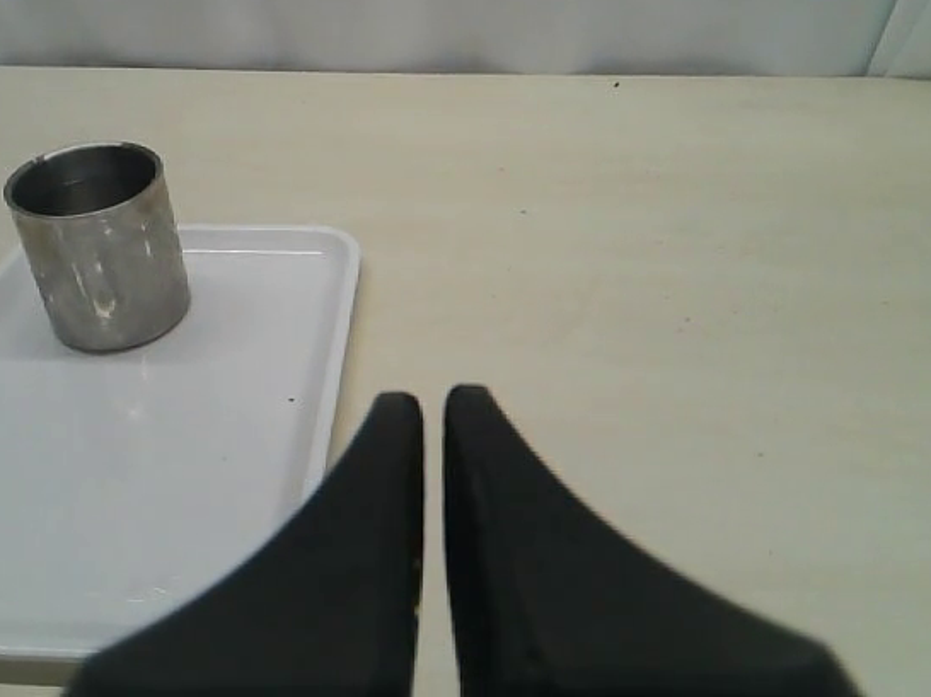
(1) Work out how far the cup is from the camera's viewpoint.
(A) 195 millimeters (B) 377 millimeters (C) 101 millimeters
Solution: B
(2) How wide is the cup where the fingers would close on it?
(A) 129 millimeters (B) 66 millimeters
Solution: B
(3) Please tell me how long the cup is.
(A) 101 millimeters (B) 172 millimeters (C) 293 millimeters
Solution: A
